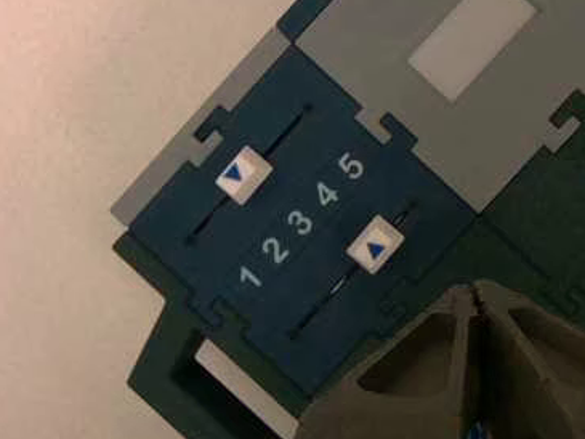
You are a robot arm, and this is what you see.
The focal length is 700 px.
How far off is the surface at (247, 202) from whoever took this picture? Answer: Approximately 0.284 m.
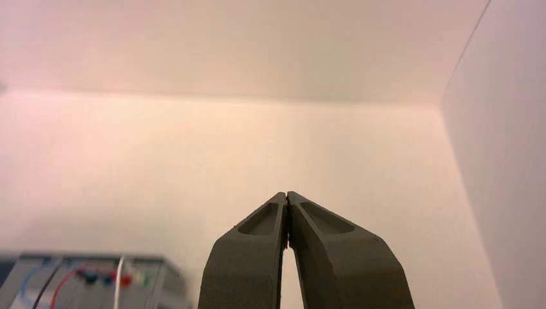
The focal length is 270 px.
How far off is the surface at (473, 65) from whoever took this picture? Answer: Approximately 0.417 m.
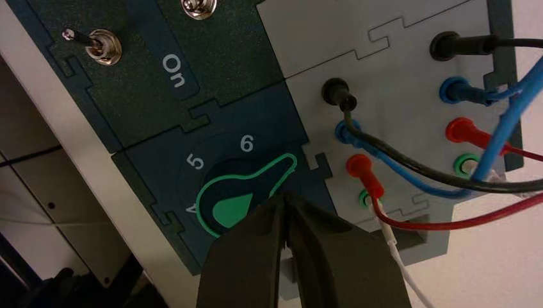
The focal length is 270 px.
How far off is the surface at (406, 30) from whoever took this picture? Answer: Approximately 0.130 m.
